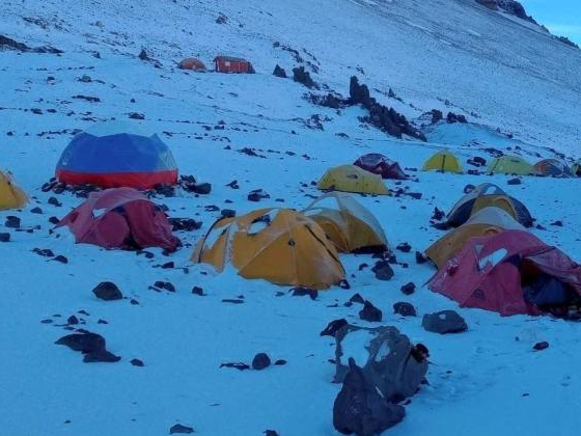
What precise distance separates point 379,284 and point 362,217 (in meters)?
1.75

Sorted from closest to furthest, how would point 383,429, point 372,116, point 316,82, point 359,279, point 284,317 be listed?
point 383,429 < point 284,317 < point 359,279 < point 372,116 < point 316,82

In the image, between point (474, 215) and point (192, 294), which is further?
point (474, 215)

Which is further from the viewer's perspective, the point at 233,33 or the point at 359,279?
the point at 233,33

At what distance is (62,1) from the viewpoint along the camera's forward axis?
39.8 meters

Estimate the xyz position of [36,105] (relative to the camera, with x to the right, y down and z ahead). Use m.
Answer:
(-6.38, -2.84, 21.11)

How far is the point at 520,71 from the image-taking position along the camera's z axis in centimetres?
6029

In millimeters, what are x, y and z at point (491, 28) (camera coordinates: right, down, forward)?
(19000, -17932, 77305)

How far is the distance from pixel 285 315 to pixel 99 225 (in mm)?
3191

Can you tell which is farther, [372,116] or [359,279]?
[372,116]

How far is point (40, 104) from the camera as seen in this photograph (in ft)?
69.8

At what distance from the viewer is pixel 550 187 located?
681 inches

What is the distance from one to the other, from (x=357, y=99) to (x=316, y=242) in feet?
74.7

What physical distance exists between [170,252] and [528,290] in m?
4.25

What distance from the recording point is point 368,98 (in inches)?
1228

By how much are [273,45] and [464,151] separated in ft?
64.7

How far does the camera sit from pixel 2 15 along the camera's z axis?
3349 cm

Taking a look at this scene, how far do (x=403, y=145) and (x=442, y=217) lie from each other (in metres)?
11.8

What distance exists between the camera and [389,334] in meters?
5.81

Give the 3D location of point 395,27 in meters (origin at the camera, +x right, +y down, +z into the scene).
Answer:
(8.18, -14.80, 63.81)

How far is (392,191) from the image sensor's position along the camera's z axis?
1662 cm

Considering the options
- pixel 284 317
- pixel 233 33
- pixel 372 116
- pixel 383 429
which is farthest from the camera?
pixel 233 33

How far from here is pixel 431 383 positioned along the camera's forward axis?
5993 mm
